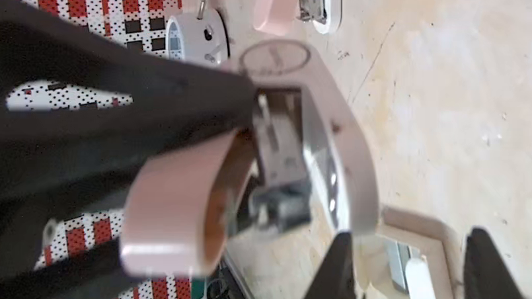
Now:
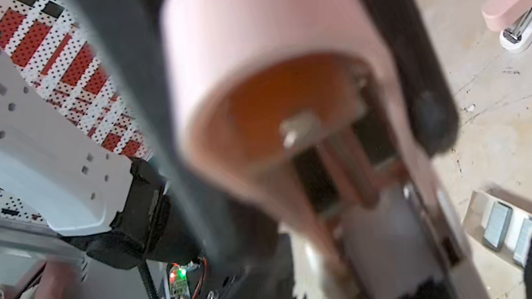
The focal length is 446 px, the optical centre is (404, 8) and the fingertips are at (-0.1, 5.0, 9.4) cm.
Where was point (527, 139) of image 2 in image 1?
[383, 134]
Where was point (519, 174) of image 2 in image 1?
[394, 183]
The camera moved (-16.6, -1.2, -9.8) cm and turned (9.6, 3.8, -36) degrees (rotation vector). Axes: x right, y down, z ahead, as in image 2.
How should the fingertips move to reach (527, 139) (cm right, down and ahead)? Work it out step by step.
In image 1: (383, 134)
Lens distortion: small
Without the rotation = (383, 134) rotated by (-9.6, -3.8, 36) degrees = (254, 167)
Shift in x = 254 − 527 = -273 px
Pixels from centre = 254 − 404 = -150 px
Depth = (focal length × move right − pixels from centre × move ahead) / shift = (446 × (-16.6) − (-150) × (-9.8)) / (-273) = (-7403.6 − 1470) / (-273) = -8873.6 / (-273) = 32.5 cm
Right of the camera ≈ 9.0 cm
Down from the camera ≈ 8.9 cm
Offset = (right, down, depth) − fingertips = (9.0, 8.9, 32.5) − (-0.1, 5.0, 9.4) = (9.1, 3.9, 23.1) cm
Would closing now pinch that exact spot? no
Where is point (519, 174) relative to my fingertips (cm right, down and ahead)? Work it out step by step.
In image 1: (394, 183)
Lens distortion: small
Without the rotation = (394, 183) rotated by (-9.6, -3.8, 36) degrees = (230, 220)
Shift in x = 230 − 519 = -289 px
Pixels from centre = 230 − 404 = -174 px
Depth = (focal length × move right − pixels from centre × move ahead) / shift = (446 × (-16.6) − (-174) × (-9.8)) / (-289) = (-7403.6 − 1705.2) / (-289) = -9108.8 / (-289) = 31.5 cm
Right of the camera ≈ 8.2 cm
Down from the camera ≈ 11.0 cm
Offset = (right, down, depth) − fingertips = (8.2, 11.0, 31.5) − (-0.1, 5.0, 9.4) = (8.3, 6.0, 22.1) cm
Would closing now pinch that exact spot? no
